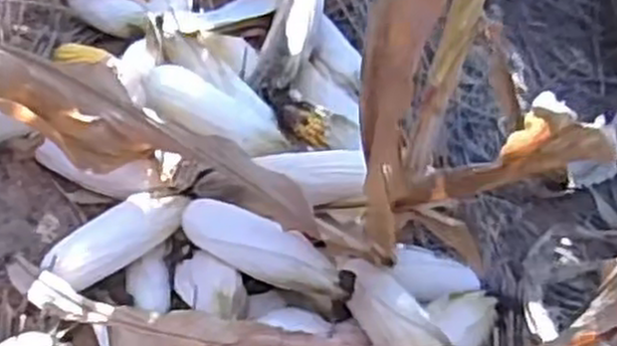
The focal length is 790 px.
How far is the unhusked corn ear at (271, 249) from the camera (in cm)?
85.6
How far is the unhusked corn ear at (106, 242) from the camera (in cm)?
89.3
